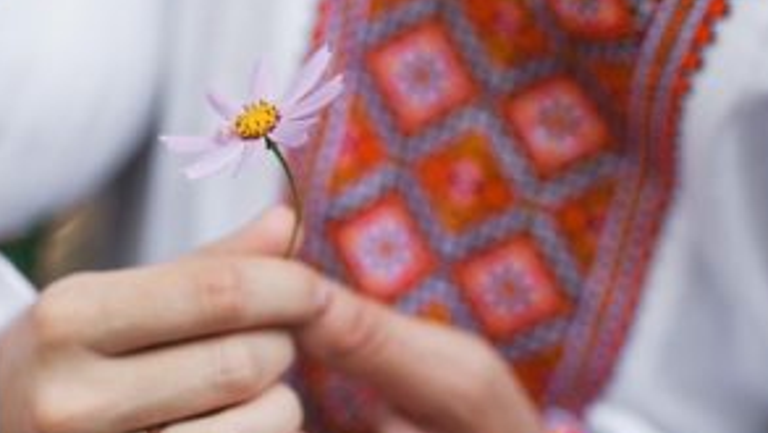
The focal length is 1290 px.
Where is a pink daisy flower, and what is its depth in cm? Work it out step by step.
Pixel: (263, 124)
Edges: (192, 179), (342, 77)
Size in pixels = √((342 − 192)² + (179 − 77)²) = 181 px
True size ≈ 4.4 cm
Depth = focal length × true size ÷ size in pixels = 1290 × 4.4 ÷ 181 = 31.4 cm
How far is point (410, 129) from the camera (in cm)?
49.5
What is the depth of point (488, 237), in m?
0.501
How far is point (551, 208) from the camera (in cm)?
49.5
